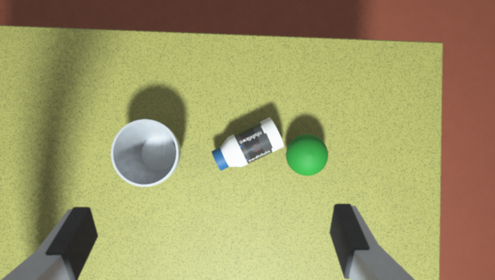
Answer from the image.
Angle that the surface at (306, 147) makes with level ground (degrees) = 23
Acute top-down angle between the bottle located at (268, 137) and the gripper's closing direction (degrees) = 25
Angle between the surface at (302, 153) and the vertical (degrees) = 69
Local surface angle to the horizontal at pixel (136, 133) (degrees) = 76
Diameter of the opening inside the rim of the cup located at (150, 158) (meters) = 0.08
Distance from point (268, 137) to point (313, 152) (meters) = 0.06
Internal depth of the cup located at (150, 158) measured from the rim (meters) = 0.07
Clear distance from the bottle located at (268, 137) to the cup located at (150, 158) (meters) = 0.04
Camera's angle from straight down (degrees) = 2
